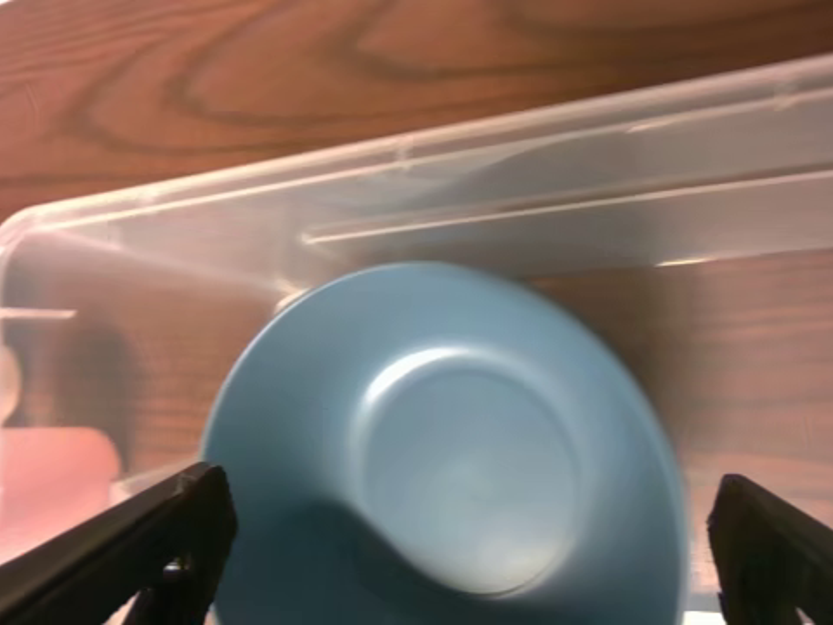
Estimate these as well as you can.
the container at 759,271 lateral side - Right
axial distance tip to the container at 759,271 - 13 cm
